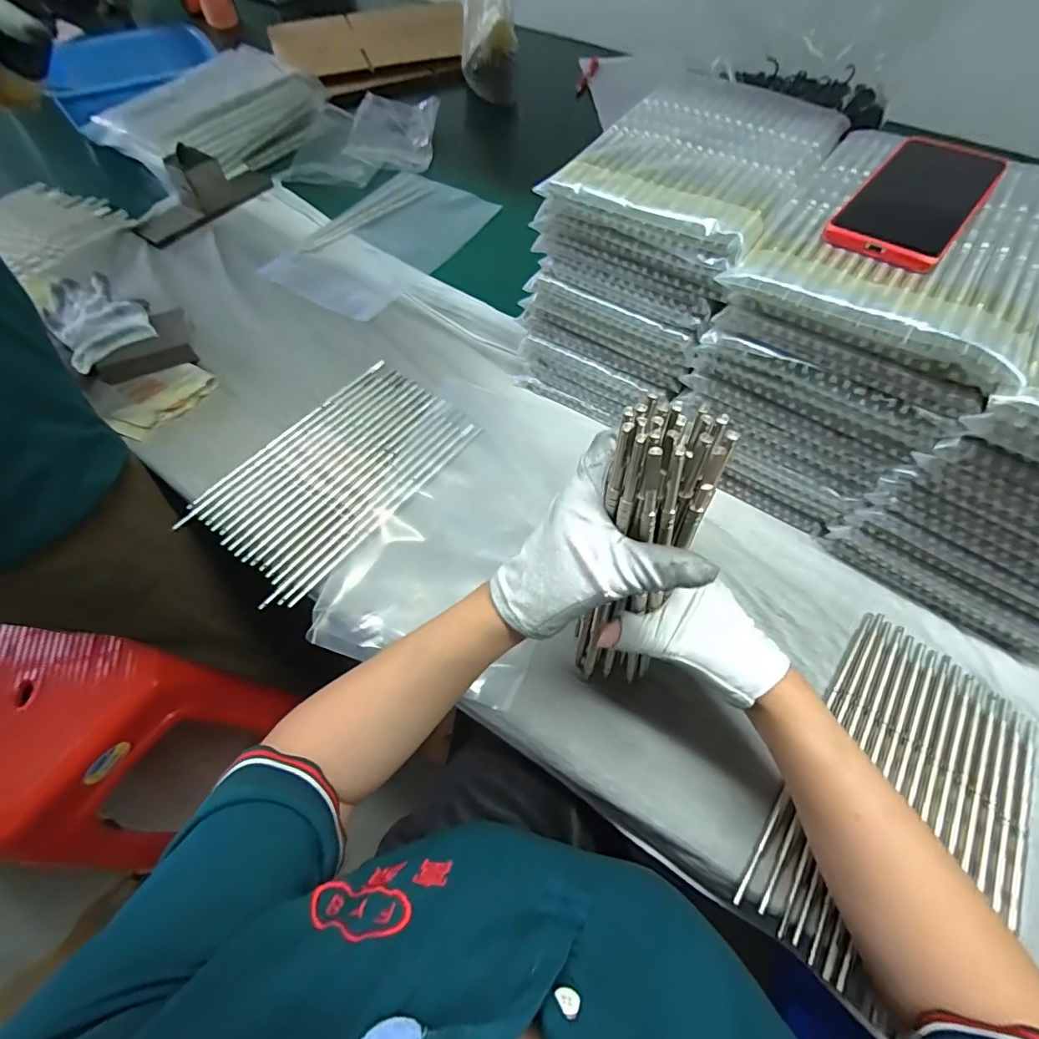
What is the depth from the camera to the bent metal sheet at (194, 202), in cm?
74.6
